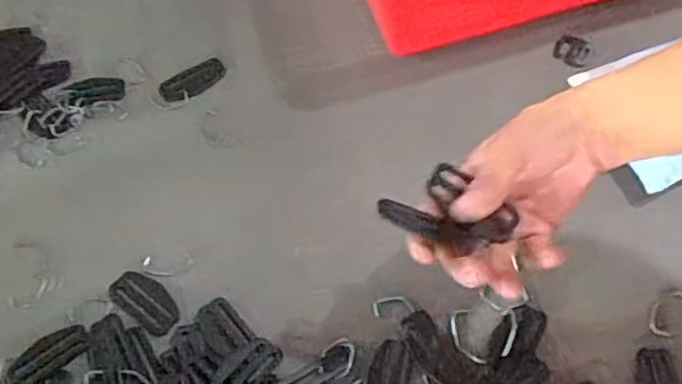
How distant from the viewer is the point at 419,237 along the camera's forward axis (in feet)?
1.188

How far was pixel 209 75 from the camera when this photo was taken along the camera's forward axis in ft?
1.934

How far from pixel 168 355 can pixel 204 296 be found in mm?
48

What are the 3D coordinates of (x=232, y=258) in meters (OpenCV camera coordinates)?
(-0.082, 0.050, 0.503)

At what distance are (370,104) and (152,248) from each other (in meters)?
0.216

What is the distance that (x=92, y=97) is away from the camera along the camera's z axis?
1.934ft

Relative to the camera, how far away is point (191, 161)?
551 millimetres

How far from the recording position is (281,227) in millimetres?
516

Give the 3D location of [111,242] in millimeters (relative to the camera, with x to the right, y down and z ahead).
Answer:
(-179, 39, 517)

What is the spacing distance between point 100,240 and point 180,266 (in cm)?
7.4

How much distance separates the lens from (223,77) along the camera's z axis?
590 mm

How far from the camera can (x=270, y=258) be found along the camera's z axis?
19.80 inches

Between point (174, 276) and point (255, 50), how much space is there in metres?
0.226

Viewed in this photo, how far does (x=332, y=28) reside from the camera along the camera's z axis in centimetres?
60.5

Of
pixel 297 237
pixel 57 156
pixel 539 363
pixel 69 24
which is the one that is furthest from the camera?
pixel 69 24

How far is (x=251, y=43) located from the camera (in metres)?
0.613

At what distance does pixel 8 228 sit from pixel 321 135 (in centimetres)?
26.5

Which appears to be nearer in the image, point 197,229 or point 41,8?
point 197,229

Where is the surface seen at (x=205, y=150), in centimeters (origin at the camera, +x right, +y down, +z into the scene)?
(-11.4, -3.4, 55.4)

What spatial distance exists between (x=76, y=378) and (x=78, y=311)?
5.4cm

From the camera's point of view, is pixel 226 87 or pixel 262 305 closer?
pixel 262 305

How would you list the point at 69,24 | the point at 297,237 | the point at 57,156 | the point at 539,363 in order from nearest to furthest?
the point at 539,363, the point at 297,237, the point at 57,156, the point at 69,24

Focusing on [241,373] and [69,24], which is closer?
[241,373]
